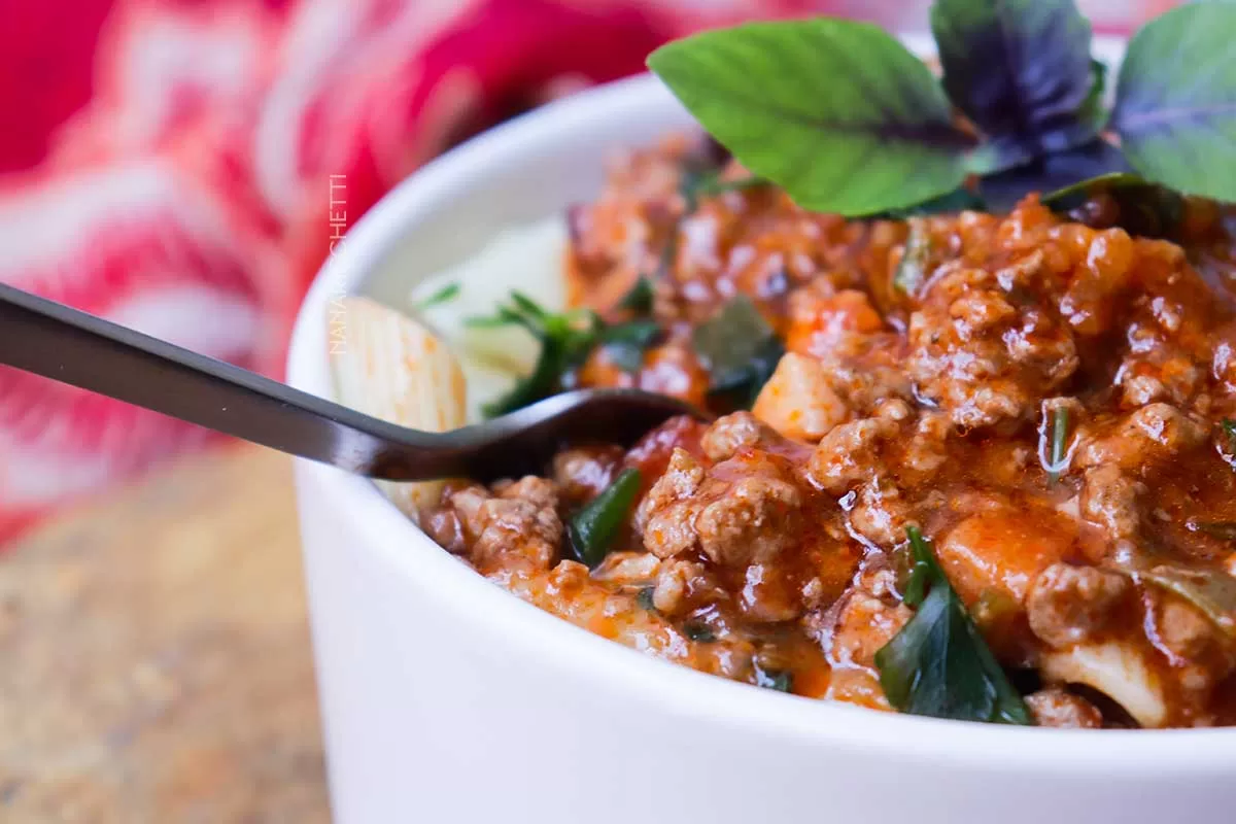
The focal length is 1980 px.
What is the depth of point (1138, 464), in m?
0.190
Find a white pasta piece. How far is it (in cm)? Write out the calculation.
Pixel: (397, 382)
Opposite edges: (363, 298), (439, 493)
Apparent span = √((439 − 363)² + (493 − 298)²) = 209 px
Actual span ≈ 2.3 cm
Distance = focal length × actual span ÷ apparent span = 1980 × 2.3 ÷ 209 = 21.8 cm
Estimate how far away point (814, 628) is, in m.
0.187
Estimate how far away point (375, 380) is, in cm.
21.5
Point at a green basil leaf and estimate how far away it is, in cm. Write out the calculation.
Pixel: (821, 111)
Opposite edges: (657, 49), (964, 166)
Apparent span = √((964 − 657)² + (166 − 49)²) = 329 px
Actual span ≈ 3.6 cm
Distance = focal length × actual span ÷ apparent span = 1980 × 3.6 ÷ 329 = 21.7 cm
